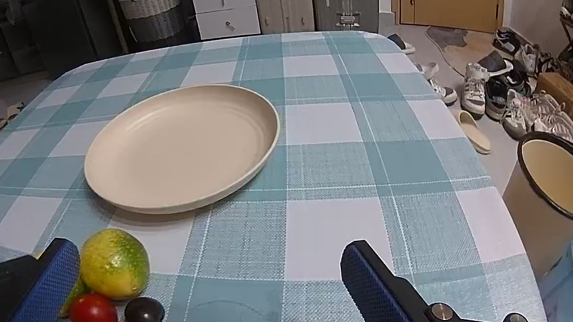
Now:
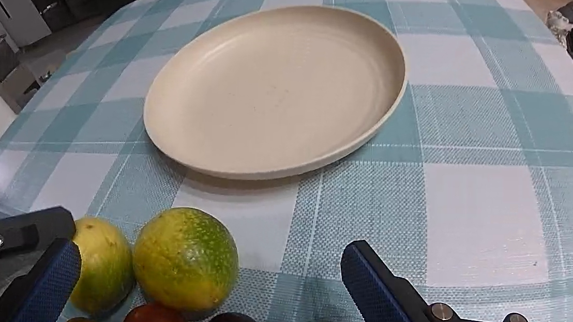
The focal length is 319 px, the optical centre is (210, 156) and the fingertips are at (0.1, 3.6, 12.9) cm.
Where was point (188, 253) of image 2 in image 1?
[116, 255]
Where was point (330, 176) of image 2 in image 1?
[217, 212]
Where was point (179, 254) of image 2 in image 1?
[111, 256]
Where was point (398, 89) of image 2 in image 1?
[268, 148]
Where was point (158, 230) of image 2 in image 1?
[97, 240]
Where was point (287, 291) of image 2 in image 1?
[183, 287]
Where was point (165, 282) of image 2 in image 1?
[101, 274]
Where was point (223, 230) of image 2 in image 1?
[139, 244]
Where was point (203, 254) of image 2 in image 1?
[126, 256]
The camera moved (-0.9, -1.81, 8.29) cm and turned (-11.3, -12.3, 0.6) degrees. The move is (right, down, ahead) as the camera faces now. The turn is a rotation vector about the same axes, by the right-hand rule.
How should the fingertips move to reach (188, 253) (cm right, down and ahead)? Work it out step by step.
Match in image 1: (116, 255)
Lens distortion: too large to triangulate
Depth ≈ 13.5 cm
Right of the camera ≈ -1.0 cm
Down from the camera ≈ 4.3 cm
Offset = (right, down, depth) − fingertips = (-1.0, 4.3, 13.5) − (0.1, 3.6, 12.9) = (-1.1, 0.7, 0.6) cm
If I closed now, would that point be between the fingertips? yes
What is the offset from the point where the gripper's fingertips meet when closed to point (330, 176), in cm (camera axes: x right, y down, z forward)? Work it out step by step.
Match in image 1: (217, 212)
Lens distortion: too large to triangulate
Depth ≈ 18.2 cm
Right of the camera ≈ 7.2 cm
Down from the camera ≈ 1.2 cm
Offset = (right, down, depth) − fingertips = (7.2, 1.2, 18.2) − (0.1, 3.6, 12.9) = (7.1, -2.4, 5.3) cm
If I closed now, would that point be between the fingertips? no
